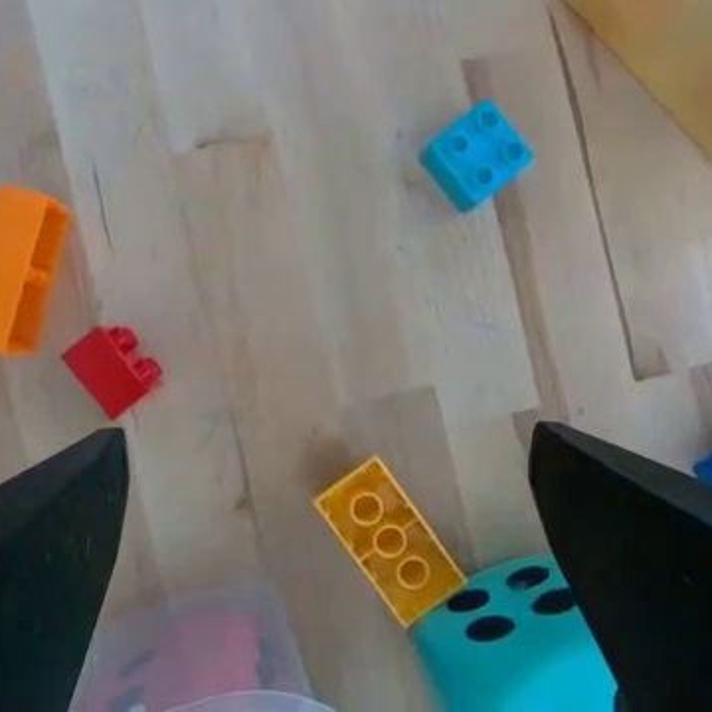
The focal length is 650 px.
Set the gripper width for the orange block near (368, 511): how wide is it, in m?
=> 0.032 m
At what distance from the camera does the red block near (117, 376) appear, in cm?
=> 24.5 cm
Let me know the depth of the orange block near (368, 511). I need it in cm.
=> 26.2 cm
